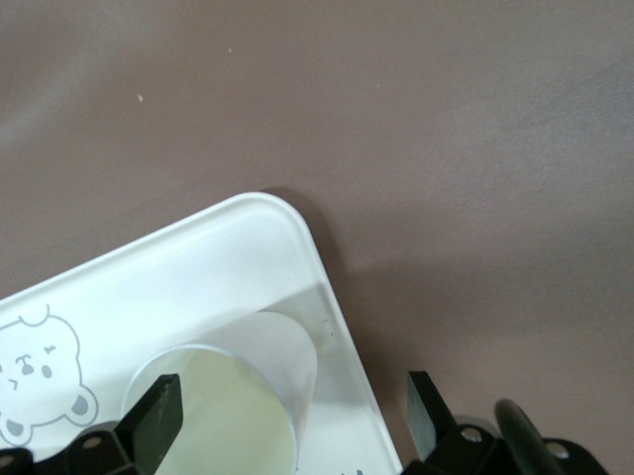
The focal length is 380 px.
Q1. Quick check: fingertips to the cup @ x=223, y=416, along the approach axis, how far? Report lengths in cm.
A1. 2.1 centimeters

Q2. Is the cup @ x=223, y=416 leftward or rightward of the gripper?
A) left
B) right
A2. A

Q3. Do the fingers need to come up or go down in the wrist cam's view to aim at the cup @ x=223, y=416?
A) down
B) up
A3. A

